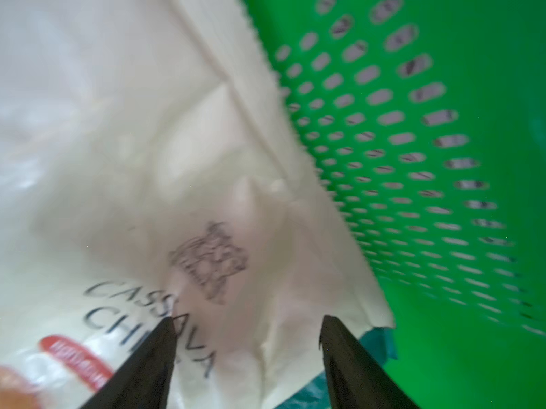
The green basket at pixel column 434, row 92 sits 97 mm from the gripper's fingertips.
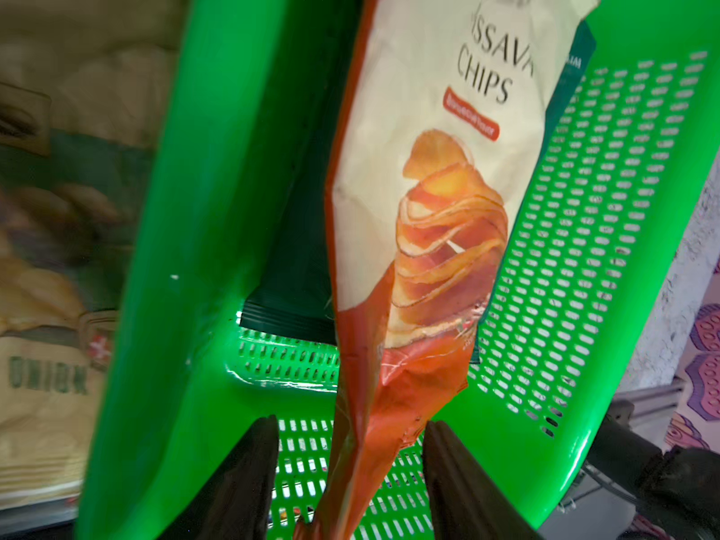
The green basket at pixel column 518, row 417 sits 184 mm from the gripper's fingertips.
